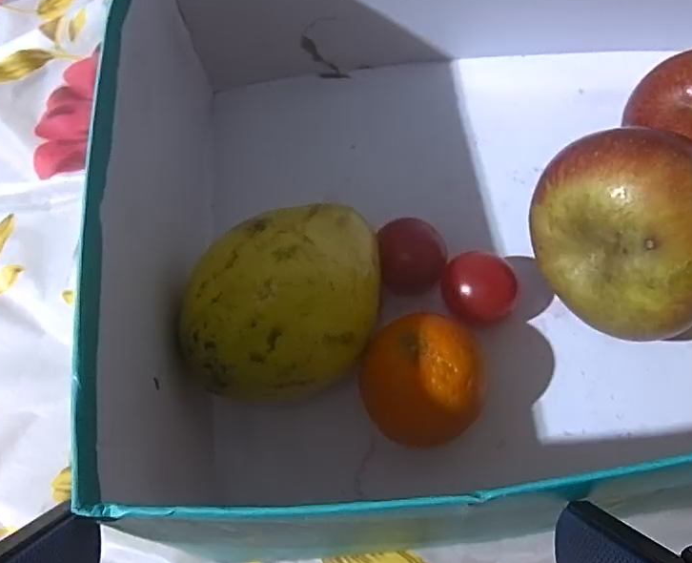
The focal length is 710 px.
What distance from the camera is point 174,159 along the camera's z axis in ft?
0.792

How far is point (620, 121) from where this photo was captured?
289 mm

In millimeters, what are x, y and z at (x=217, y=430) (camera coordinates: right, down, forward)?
(-45, 52, 245)

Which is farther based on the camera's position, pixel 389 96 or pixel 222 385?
pixel 389 96

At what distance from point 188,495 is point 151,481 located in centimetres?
3.1

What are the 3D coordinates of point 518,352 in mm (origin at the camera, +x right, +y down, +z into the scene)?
(61, 25, 248)

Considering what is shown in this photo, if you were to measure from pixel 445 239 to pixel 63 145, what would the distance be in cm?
18.0

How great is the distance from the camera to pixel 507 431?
0.773ft

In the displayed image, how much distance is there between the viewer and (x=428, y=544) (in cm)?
21.0

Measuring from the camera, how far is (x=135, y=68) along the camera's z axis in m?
0.207

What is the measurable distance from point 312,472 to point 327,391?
29 mm

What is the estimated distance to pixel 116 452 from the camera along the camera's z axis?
0.153 meters

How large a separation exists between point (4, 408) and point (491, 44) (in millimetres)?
256

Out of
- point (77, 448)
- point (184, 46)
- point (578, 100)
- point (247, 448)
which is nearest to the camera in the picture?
point (77, 448)

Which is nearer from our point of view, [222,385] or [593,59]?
[222,385]

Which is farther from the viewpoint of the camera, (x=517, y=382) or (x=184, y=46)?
(x=184, y=46)

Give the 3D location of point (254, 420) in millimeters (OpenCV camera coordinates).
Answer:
(-32, 48, 245)

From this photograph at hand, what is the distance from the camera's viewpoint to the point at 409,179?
0.284 m

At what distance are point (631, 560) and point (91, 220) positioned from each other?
0.439ft

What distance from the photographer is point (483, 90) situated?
0.300 meters

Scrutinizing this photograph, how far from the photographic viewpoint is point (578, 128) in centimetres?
28.9

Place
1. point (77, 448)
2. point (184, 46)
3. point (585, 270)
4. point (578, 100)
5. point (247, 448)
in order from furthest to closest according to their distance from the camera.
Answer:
point (578, 100) > point (184, 46) > point (247, 448) > point (585, 270) > point (77, 448)

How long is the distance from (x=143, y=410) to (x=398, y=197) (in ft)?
0.469
